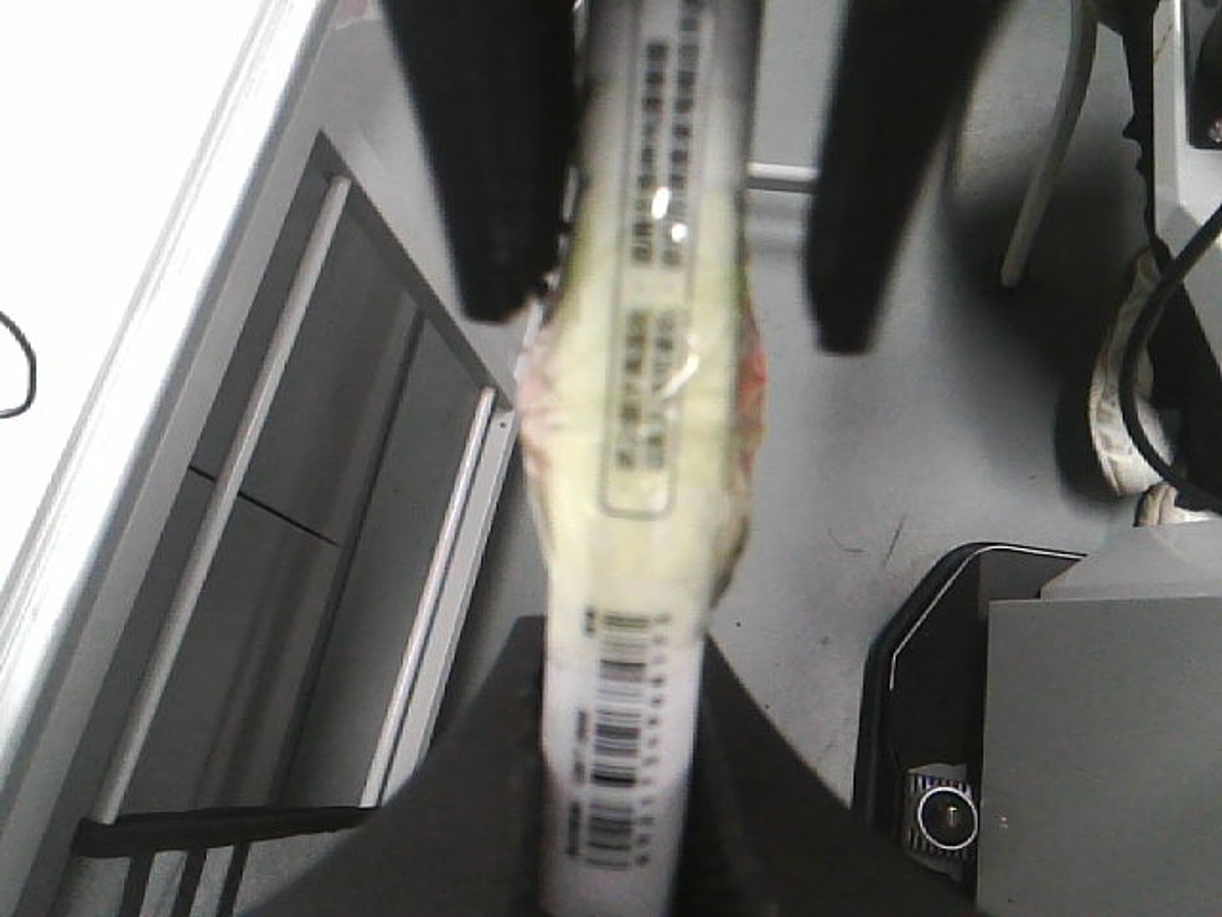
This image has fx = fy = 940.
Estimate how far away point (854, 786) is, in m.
0.947
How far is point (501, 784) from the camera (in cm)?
7.6
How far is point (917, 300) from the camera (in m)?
1.136
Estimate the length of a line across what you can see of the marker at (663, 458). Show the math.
Physical span ≈ 1.9 cm
Edges: (524, 458), (751, 458)
Span in the image = 751 − 524 = 227 px
